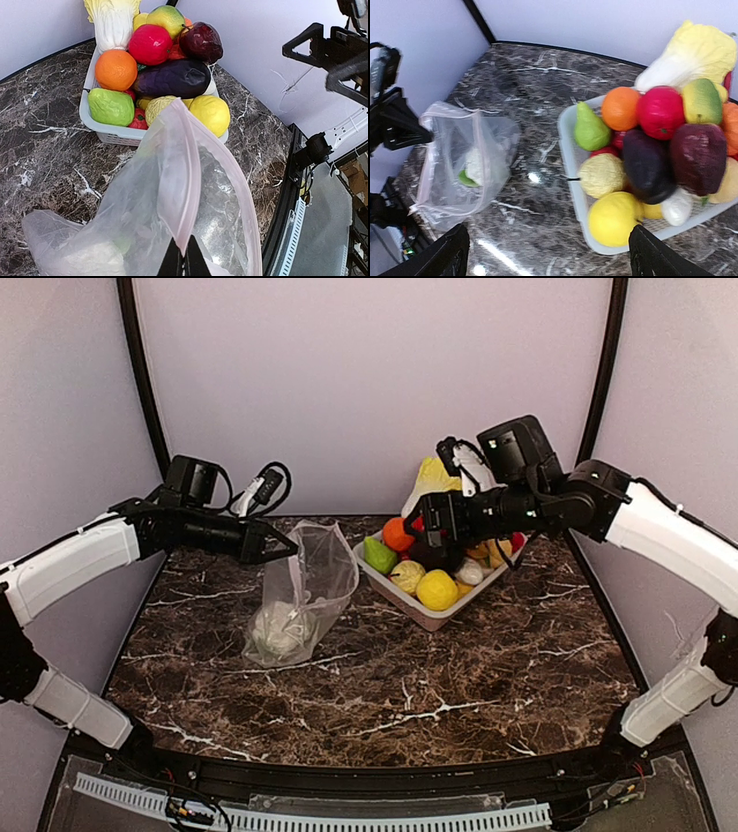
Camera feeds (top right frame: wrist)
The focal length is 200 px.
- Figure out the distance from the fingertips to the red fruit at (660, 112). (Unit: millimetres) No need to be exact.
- 214 millimetres
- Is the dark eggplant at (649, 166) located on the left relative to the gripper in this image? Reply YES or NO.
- NO
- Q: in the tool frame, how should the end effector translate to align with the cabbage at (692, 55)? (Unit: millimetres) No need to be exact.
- right: 236 millimetres, up: 106 millimetres
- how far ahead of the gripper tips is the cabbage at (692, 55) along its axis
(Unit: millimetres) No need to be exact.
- 219 millimetres
